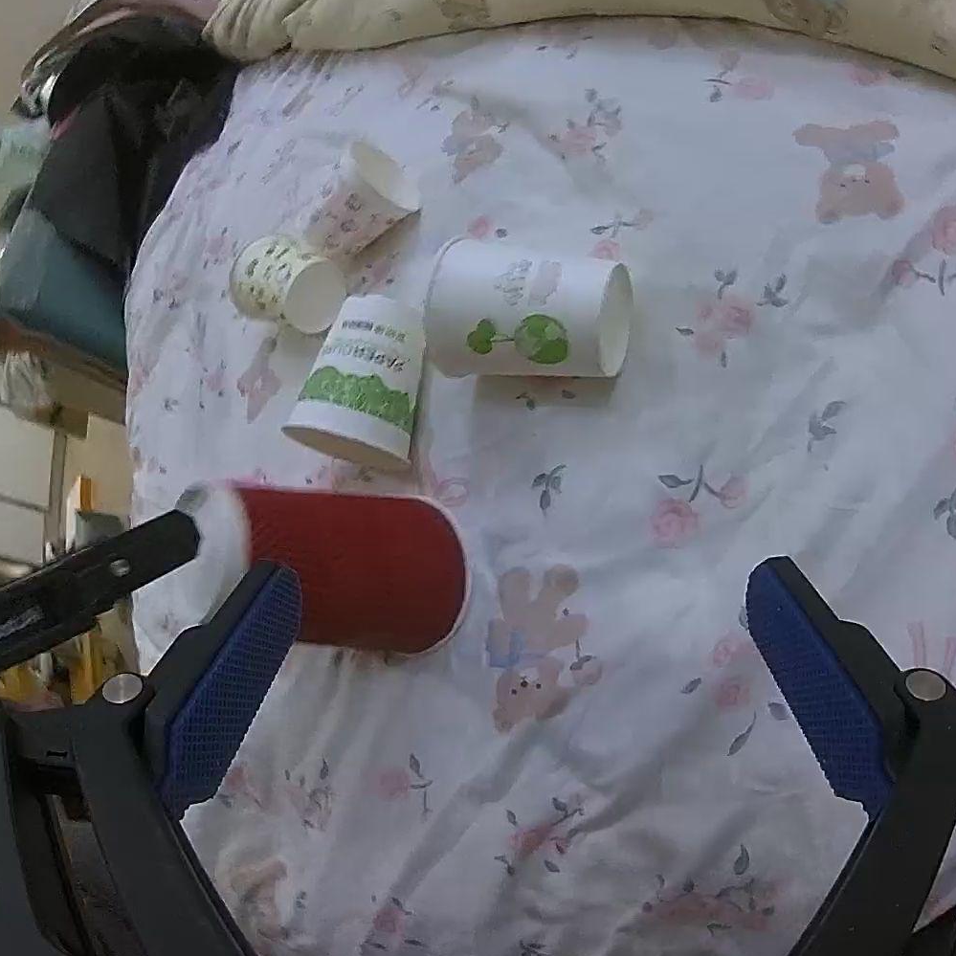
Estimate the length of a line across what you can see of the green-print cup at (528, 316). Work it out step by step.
Actual span ≈ 5.6 cm
Endpoints: (528, 249), (528, 375)
Apparent span = 375 − 249 = 126 px
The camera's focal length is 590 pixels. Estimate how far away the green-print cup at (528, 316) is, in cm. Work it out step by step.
Distance = focal length × actual span / apparent span = 590 × 5.6 / 126 = 26.2 cm
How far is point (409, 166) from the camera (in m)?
0.43
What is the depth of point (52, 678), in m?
1.42
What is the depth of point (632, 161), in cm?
29.9
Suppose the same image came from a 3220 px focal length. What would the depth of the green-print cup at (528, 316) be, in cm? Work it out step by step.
Distance = focal length × actual span / apparent span = 3220 × 5.6 / 126 = 143.1 cm
